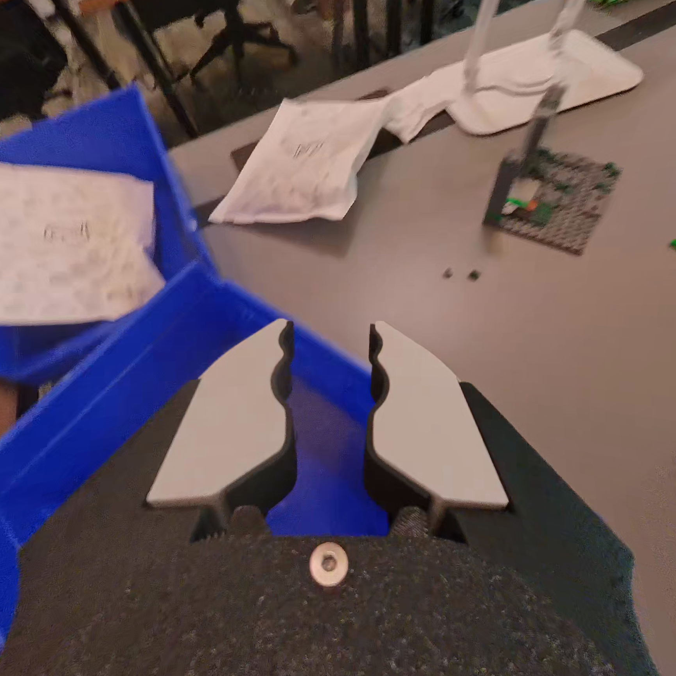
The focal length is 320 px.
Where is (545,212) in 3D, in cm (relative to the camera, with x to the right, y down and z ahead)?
(21.4, -12.8, 33.1)

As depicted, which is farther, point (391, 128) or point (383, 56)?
point (383, 56)

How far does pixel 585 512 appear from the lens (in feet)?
0.200

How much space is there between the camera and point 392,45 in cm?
172.8

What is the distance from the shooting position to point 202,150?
48.2 cm

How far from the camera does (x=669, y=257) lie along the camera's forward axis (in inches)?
11.63

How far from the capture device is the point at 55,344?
0.294 metres

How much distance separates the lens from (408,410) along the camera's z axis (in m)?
0.083

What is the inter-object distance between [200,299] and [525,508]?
24.7cm

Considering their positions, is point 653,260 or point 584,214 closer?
point 653,260

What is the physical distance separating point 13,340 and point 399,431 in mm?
388

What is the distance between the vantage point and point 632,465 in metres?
0.227

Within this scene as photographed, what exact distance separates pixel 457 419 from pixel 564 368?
0.793 feet

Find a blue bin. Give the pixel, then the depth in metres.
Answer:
(129, 381), 0.237 metres

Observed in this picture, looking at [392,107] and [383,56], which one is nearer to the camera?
[392,107]

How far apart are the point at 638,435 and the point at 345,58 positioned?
92.82 inches

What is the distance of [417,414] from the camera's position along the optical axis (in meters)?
0.082

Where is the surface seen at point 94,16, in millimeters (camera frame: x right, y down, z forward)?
(-2090, -2739, 2749)
